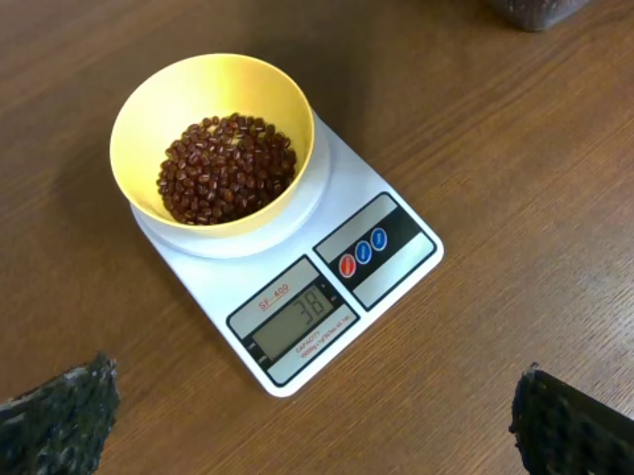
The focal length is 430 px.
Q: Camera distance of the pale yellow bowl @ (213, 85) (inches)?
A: 11.2 in
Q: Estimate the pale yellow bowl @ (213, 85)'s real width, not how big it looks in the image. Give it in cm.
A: 11.7 cm
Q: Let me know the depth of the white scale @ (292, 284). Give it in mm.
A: 281 mm
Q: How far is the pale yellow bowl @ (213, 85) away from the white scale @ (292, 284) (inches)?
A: 5.6 in
